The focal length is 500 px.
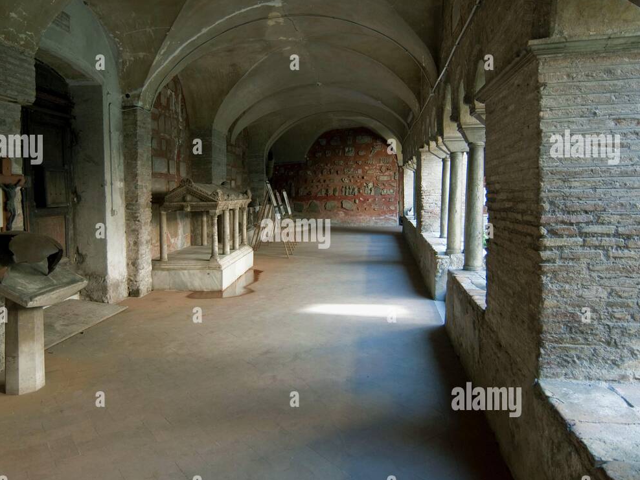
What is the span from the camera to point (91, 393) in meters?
4.69

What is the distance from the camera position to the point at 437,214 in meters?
12.9

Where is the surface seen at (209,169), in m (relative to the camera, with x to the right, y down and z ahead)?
(-2.82, -1.79, 12.75)

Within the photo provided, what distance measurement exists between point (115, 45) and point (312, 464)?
7900 mm

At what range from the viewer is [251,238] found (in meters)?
17.0

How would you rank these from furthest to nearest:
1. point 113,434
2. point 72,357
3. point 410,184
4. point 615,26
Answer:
point 410,184 > point 72,357 > point 113,434 > point 615,26

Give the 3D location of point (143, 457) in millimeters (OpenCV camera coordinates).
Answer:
(-1286, 1586, 3538)

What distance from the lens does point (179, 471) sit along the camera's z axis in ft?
11.0

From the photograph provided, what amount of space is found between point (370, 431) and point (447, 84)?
578 cm

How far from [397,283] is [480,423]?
6396 mm

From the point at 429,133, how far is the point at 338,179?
629 inches

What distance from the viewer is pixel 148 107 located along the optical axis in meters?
9.30

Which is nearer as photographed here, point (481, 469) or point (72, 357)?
point (481, 469)

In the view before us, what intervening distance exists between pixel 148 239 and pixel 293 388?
18.2ft

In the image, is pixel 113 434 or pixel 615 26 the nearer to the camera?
pixel 615 26

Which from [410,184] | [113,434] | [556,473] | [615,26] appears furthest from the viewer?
[410,184]

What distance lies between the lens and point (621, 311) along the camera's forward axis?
3.04 meters

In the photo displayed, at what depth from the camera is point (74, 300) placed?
8.12 m

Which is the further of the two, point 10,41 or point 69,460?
point 10,41

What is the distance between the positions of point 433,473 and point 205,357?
3203 mm

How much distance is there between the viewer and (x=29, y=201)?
733 cm

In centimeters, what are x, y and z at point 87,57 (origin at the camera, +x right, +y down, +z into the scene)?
(-363, -283, 778)

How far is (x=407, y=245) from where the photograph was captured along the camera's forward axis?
56.8ft
